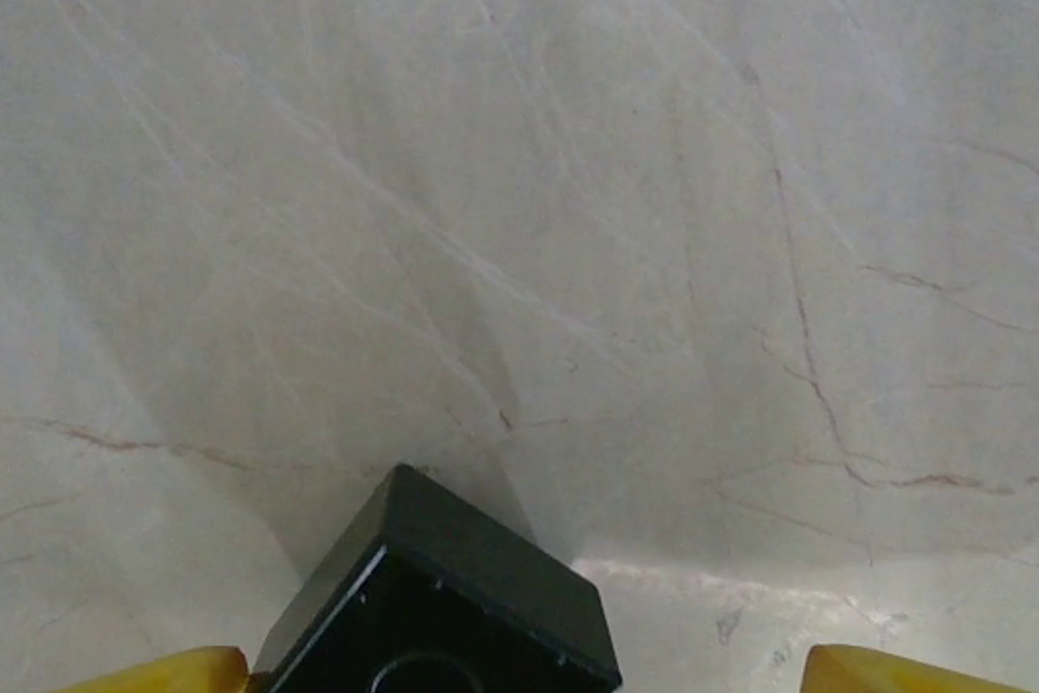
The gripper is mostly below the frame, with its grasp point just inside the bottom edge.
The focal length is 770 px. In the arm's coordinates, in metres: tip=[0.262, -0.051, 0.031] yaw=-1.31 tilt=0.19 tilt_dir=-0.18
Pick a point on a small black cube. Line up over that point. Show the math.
Small black cube: at (440, 654)
Spot straight below the gripper: (525, 689)
Error right in the image ≈ -0.010 m
Error up in the image ≈ 0.011 m
Image right, in the arm's axes = (cos(yaw), sin(yaw)) = (cos(-1.31), sin(-1.31)) = (0.258, -0.966)
Image up, in the arm's axes = (-sin(yaw), cos(yaw)) = (0.966, 0.258)
Move = error right × image right + error up × image up = -0.010 × (0.258, -0.966) + 0.011 × (0.966, 0.258) = (0.008, 0.012) m
Target = tip + move = (0.262, -0.051) + (0.008, 0.012) = (0.270, -0.039) m
Distance to move = √(0.008² + 0.012²) = 0.014 m
Lined up before the move (within 0.02 m)? 0.014 < 0.02, so yes
